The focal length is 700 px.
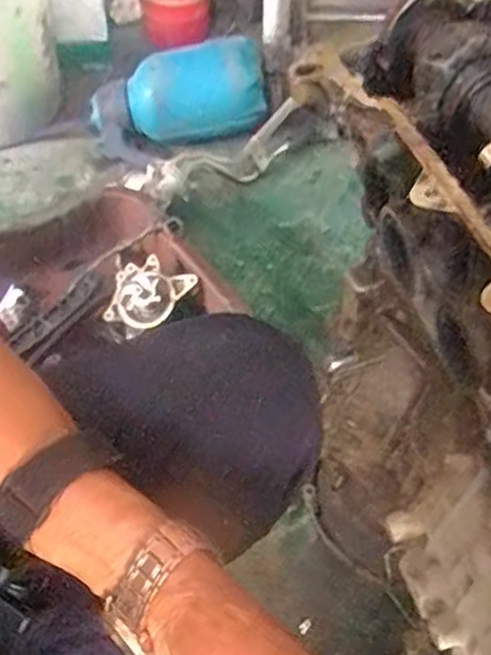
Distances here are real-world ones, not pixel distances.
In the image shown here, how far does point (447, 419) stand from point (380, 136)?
222mm

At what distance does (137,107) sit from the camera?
1227mm

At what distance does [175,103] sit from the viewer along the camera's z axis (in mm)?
1243

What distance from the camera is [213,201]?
3.771ft

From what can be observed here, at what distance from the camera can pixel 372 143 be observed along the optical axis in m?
0.381

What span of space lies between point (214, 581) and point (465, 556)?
27.1cm

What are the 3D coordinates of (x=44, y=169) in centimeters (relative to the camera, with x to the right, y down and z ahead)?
(-33.2, -24.3, 123.0)

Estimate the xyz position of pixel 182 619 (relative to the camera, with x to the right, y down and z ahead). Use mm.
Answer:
(-26, 118, 263)

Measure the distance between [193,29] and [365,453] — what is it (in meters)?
1.135

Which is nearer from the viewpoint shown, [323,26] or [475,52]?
[475,52]

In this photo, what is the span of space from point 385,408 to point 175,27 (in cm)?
114.5

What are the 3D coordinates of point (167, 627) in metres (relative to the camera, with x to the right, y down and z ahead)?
(-0.033, 0.126, 0.273)

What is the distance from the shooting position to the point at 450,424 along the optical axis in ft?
1.650

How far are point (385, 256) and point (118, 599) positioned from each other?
0.865 feet

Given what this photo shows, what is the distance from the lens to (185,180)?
1.156 metres

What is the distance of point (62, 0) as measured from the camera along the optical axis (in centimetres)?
136.4

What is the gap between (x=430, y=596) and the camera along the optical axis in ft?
1.655

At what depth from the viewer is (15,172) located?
48.25 inches

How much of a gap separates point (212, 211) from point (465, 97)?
2.633 feet
